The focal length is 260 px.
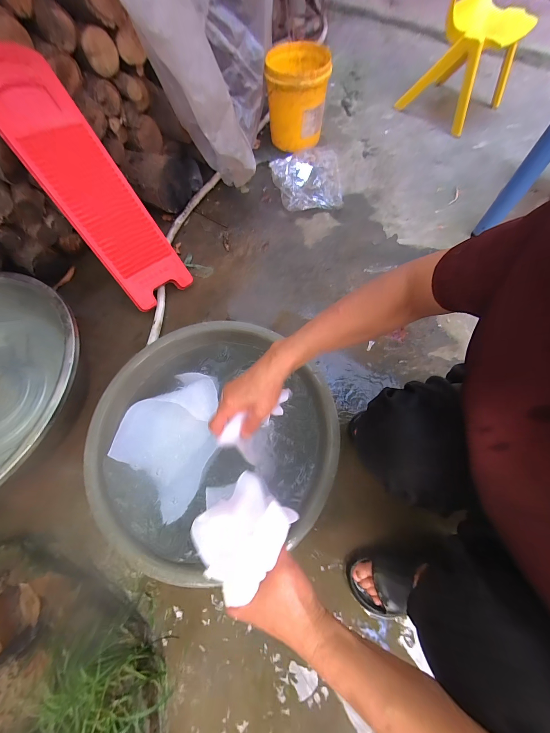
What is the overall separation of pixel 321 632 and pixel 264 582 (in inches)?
2.51

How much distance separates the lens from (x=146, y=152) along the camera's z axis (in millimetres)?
938

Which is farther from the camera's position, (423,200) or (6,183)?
(423,200)

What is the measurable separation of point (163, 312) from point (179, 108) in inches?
25.77

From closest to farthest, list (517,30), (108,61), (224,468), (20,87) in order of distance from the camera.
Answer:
(224,468) → (20,87) → (108,61) → (517,30)

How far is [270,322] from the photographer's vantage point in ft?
2.817

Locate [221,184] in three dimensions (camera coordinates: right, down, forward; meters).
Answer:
(-0.218, -0.742, 1.080)

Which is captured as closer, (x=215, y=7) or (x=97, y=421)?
(x=97, y=421)

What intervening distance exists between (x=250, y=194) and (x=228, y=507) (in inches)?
44.15

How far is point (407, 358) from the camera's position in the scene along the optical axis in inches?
30.71

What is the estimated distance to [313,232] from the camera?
3.185 feet

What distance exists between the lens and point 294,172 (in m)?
0.957

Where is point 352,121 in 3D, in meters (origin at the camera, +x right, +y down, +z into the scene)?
(0.330, -1.048, 1.133)

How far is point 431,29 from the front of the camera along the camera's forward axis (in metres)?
1.093

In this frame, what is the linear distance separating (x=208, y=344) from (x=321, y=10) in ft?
5.410

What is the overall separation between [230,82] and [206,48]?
305 mm

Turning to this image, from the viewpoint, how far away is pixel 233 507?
0.268 meters

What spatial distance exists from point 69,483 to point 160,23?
3.676 ft

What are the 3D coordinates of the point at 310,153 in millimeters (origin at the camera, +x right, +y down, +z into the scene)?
(133, -794, 987)

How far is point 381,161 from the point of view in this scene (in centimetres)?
106.5

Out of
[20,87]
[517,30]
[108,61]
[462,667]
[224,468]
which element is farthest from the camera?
[517,30]

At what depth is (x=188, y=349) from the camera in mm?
650

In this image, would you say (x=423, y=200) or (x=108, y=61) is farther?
(x=423, y=200)
